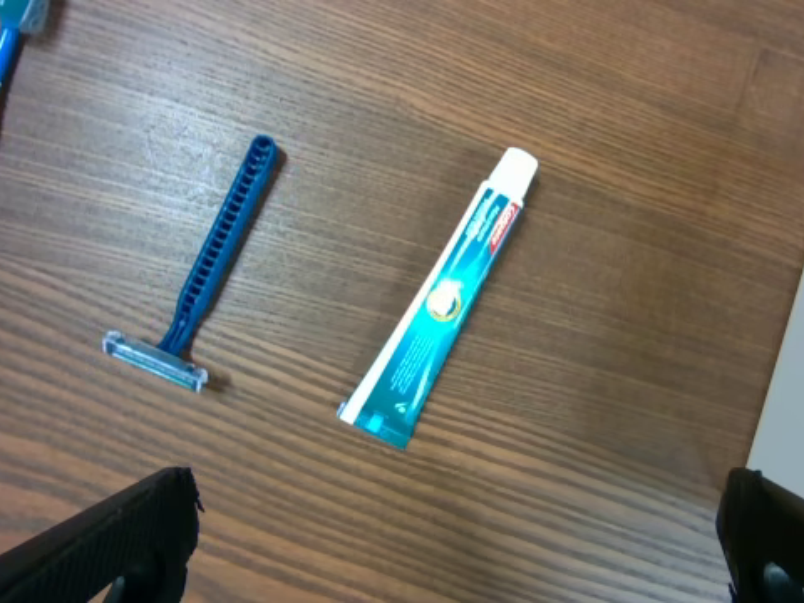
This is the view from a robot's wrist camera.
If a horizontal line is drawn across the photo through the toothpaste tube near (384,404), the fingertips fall below it.
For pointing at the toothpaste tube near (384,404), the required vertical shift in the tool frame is down.
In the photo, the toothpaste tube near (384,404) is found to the left of the gripper.
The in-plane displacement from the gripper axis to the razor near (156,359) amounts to 12.6cm left and 4.8cm down.
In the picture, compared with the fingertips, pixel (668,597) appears lower.
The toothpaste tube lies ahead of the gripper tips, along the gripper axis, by 12.9cm.
